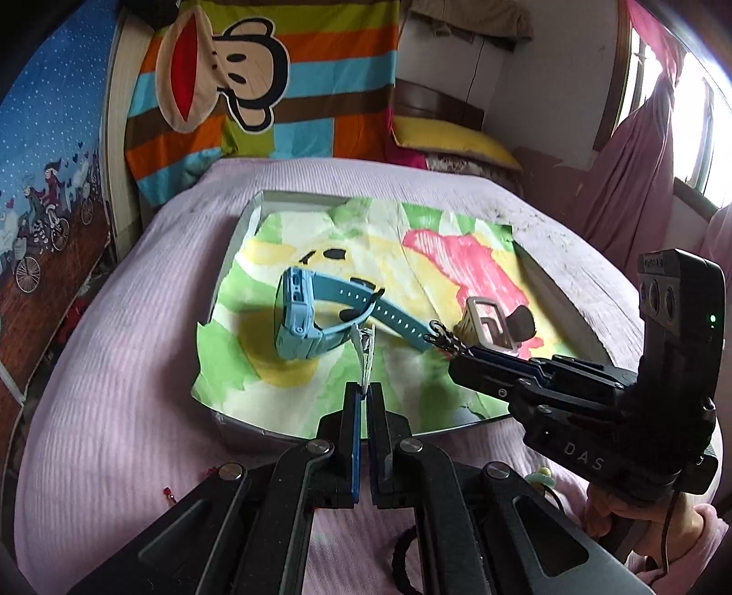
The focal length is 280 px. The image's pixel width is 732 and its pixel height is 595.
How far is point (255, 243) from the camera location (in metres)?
0.237

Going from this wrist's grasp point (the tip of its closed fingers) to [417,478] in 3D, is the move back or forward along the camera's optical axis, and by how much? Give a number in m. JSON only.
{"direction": "back", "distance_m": 0.062}

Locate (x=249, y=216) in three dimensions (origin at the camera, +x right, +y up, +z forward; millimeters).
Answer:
(-104, 95, 234)

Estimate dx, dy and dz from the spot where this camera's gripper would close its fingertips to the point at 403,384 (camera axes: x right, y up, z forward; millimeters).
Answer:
(27, -7, 47)

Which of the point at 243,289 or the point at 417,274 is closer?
the point at 243,289

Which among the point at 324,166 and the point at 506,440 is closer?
the point at 506,440

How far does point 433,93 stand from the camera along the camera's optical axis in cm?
124.8

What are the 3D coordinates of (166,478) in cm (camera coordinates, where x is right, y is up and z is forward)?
(-8.9, -7.3, 9.0)

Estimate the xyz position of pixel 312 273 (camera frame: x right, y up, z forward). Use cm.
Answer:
(-3.2, 2.9, 17.9)

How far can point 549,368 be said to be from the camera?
147 millimetres

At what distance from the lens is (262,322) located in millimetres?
176

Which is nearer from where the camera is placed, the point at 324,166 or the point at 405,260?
the point at 405,260

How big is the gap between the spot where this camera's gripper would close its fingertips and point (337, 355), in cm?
5.1

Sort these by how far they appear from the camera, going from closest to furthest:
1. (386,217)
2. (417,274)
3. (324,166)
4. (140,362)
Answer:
(140,362) → (417,274) → (386,217) → (324,166)

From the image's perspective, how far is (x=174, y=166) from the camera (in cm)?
84.5

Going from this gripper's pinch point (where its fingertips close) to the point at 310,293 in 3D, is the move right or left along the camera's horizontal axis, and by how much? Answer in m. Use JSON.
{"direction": "left", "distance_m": 0.029}

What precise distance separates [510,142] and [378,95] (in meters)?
0.829

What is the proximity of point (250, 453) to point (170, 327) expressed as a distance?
0.089m

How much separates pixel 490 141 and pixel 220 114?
4.183 feet

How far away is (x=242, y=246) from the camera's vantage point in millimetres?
210

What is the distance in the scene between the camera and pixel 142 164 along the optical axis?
0.789 meters

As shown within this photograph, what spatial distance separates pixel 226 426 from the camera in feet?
0.334

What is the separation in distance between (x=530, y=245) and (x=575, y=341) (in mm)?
209

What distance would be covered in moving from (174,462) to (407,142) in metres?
1.271

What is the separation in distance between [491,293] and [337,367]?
0.208m

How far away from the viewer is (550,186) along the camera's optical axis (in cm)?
105.2

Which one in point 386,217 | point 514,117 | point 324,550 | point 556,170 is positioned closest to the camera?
point 324,550
